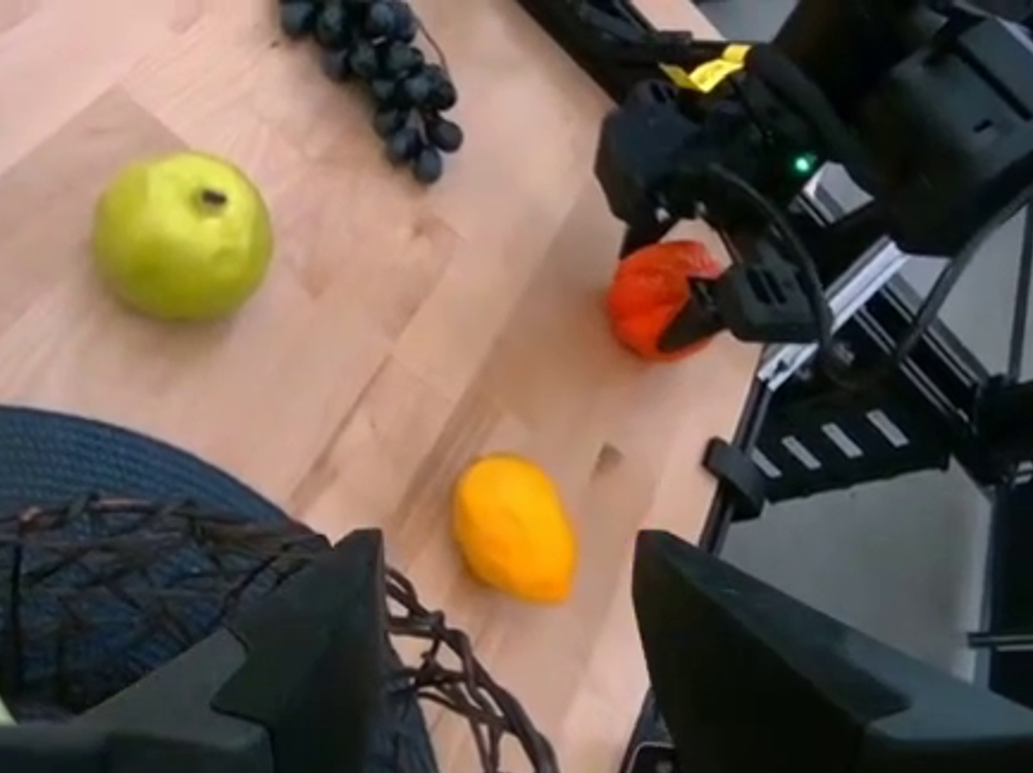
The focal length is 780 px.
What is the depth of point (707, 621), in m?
0.082
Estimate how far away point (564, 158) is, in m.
0.526
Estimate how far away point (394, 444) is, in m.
0.400
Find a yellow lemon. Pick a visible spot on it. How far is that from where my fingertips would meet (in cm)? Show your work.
Where the fingertips would meet: at (507, 572), depth ≈ 11.0 cm
Yellow lemon: at (516, 540), depth ≈ 36.7 cm
Ahead = object depth - fingertip depth = 36.7 - 11.0 = 25.7 cm
Right of the fingertips ≈ 2.8 cm
Down from the fingertips ≈ 3.0 cm
Distance = √(ahead² + right² + down²) = √(25.7² + 2.8² + 3.0²) = 26.0 cm
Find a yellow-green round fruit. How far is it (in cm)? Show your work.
Pixel: (182, 218)
Edges: (94, 236), (270, 236)
Apparent size = 270 - 94 = 176 px
True size ≈ 7.2 cm
Distance = focal length · true size / apparent size = 780 · 7.2 / 176 = 31.9 cm
